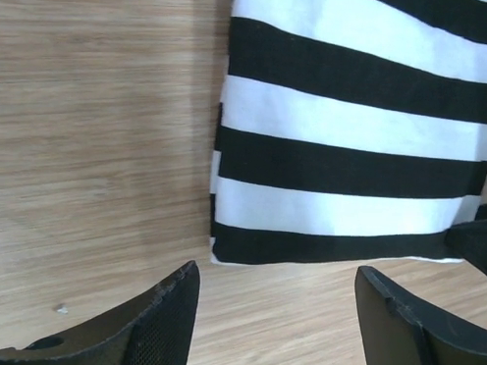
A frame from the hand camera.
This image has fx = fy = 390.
the striped cloth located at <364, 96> approach depth from fingertips = 6.6 cm
lateral move to align with the striped cloth = right: 3.6 cm
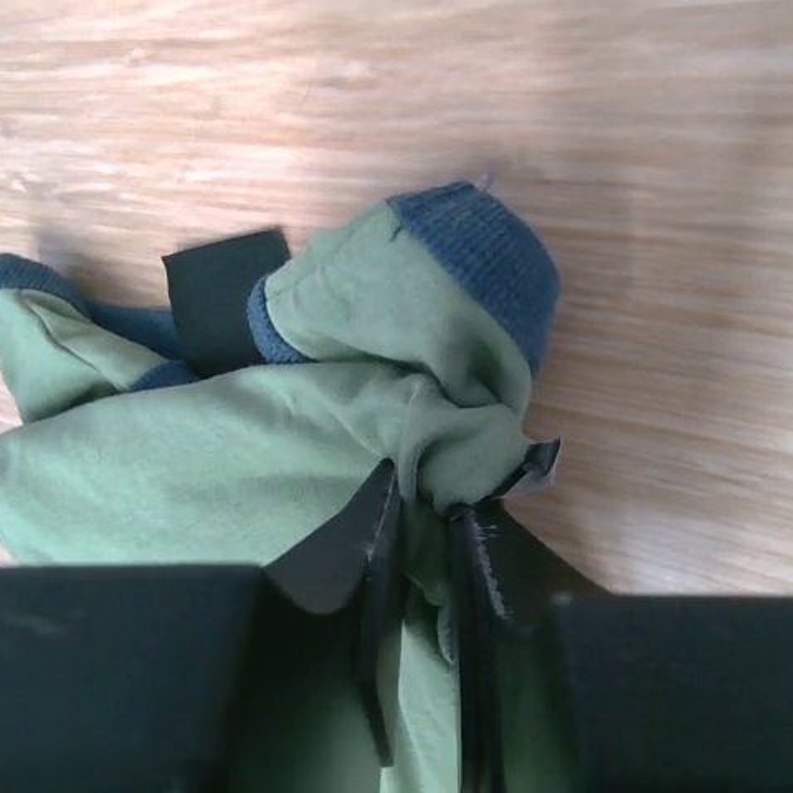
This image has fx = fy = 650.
the cloth located at <398, 334> approach depth from fingertips = 0.5 cm
lateral move to align with the cloth located at <398, 334> = left: 0.5 cm
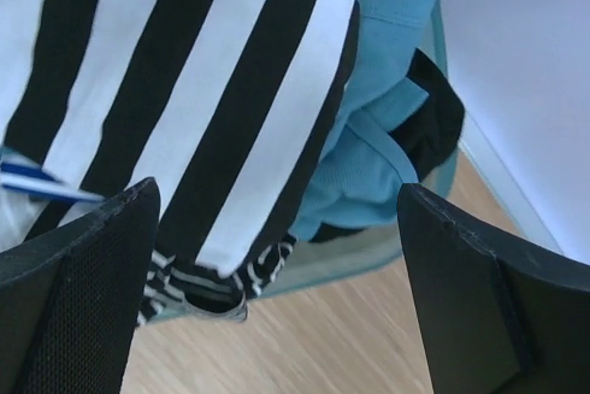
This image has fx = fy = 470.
the striped cloth located at <140, 25> approach depth from fingertips = 7.1 cm
lateral move to align with the striped cloth located at <140, 25> = left: 5.6 cm
